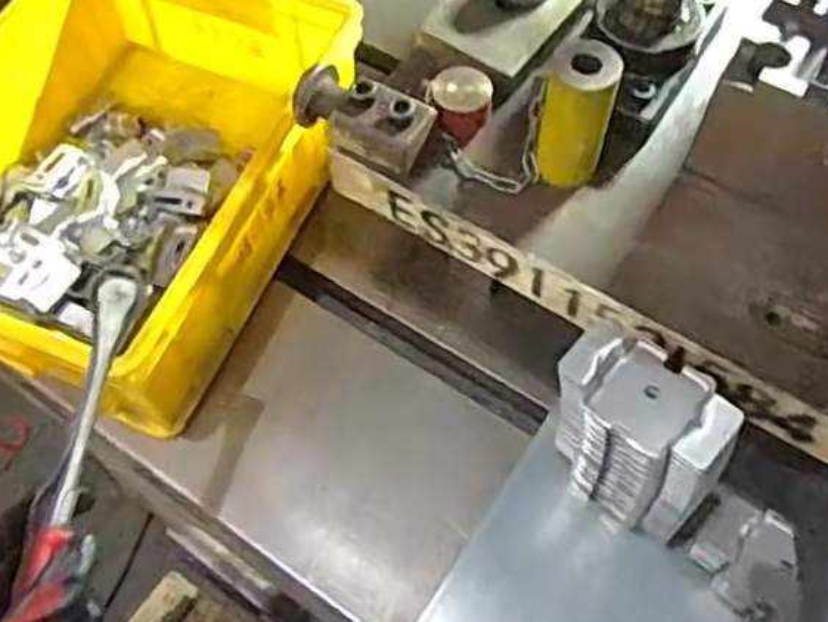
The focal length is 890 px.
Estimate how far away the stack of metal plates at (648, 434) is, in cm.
52.9
